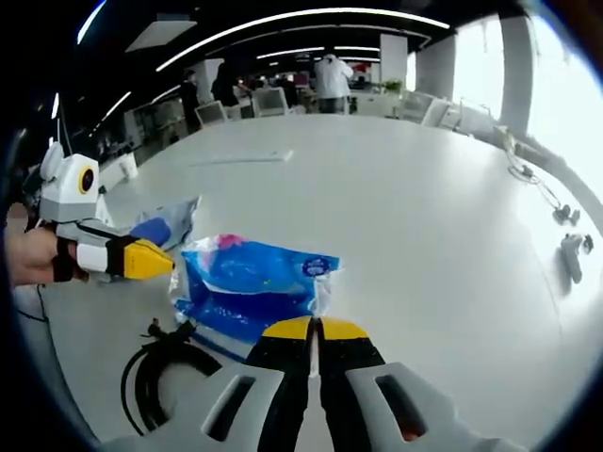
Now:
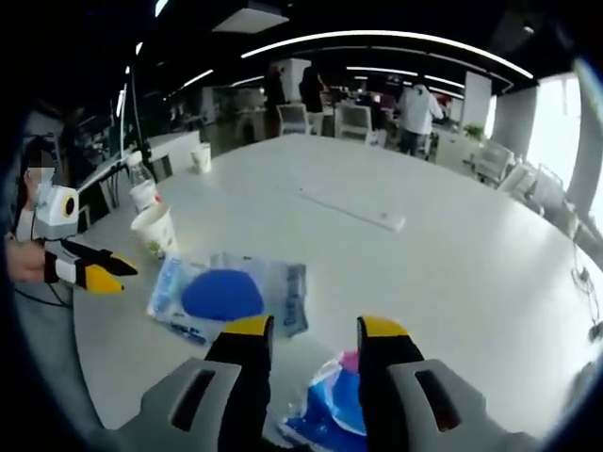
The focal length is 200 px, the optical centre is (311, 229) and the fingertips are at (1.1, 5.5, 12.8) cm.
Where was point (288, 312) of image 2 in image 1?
[183, 225]
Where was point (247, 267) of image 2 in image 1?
[160, 214]
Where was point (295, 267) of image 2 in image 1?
[192, 201]
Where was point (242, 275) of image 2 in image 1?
[156, 219]
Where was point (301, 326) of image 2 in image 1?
[189, 227]
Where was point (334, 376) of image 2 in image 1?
[210, 254]
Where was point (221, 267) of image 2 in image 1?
[142, 221]
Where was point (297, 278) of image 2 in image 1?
[192, 205]
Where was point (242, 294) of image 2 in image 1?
[156, 230]
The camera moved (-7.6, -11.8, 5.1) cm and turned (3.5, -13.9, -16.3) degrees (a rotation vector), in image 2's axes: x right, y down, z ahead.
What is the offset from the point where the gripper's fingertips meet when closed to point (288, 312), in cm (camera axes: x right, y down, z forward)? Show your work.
Match in image 1: (183, 225)
Lens distortion: too large to triangulate
Depth ≈ 20.1 cm
Right of the camera ≈ -2.5 cm
Down from the camera ≈ 8.8 cm
Offset = (right, down, depth) − fingertips = (-2.5, 8.8, 20.1) − (1.1, 5.5, 12.8) = (-3.6, 3.3, 7.3) cm
Between the fingers? no
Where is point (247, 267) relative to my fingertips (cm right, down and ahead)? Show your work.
Match in image 1: (160, 214)
Lens distortion: too large to triangulate
Depth ≈ 25.8 cm
Right of the camera ≈ -8.7 cm
Down from the camera ≈ 5.2 cm
Offset = (right, down, depth) − fingertips = (-8.7, 5.2, 25.8) − (1.1, 5.5, 12.8) = (-9.8, -0.3, 13.0) cm
Between the fingers? no
